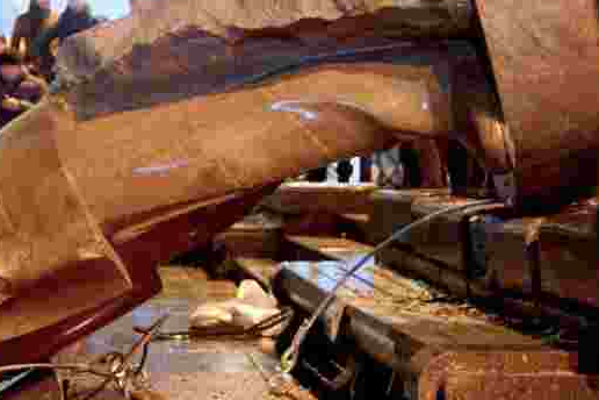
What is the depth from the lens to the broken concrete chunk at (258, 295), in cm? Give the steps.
Opposite edges: (236, 287), (276, 300)
True size across the view: about 21.9 cm
Size in pixels = sqrt((276 - 236)^2 + (300 - 287)^2) = 42 px
Focal length: about 1110 px
Distance from the camera = focal length * true size / size in pixels = 1110 * 21.9 / 42 = 578.8 cm
